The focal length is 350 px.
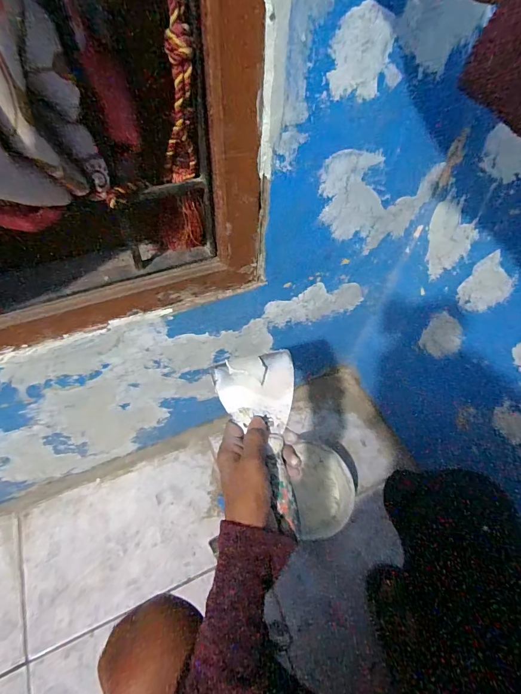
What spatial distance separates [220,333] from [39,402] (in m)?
0.284

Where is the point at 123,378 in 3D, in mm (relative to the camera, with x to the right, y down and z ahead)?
(-218, 51, 564)

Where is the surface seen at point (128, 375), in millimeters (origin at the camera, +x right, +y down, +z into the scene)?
(-209, 46, 560)

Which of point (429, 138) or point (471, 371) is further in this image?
point (471, 371)

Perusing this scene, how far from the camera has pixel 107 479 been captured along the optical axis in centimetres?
77.4

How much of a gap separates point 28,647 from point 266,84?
911 millimetres

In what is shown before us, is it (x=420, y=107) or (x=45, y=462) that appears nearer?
(x=420, y=107)

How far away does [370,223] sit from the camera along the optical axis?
1.689 ft

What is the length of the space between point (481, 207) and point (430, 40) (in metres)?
0.207

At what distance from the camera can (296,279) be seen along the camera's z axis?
55.6 centimetres

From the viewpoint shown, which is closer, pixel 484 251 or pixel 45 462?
pixel 484 251

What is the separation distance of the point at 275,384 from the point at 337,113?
0.295 m

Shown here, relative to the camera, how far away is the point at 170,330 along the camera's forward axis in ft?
1.707

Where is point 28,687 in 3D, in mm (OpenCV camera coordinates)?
(-386, 569, 591)

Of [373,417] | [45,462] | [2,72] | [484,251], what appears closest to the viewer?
[2,72]

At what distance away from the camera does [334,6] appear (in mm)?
292

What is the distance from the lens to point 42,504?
73.4cm

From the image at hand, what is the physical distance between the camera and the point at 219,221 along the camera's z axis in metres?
0.437

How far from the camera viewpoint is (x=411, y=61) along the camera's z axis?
1.154 feet

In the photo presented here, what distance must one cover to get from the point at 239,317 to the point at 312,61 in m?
0.336

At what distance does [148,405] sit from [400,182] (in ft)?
1.830

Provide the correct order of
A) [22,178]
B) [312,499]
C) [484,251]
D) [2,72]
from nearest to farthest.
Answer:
[2,72] → [22,178] → [484,251] → [312,499]

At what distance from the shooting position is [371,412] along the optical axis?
85.1cm
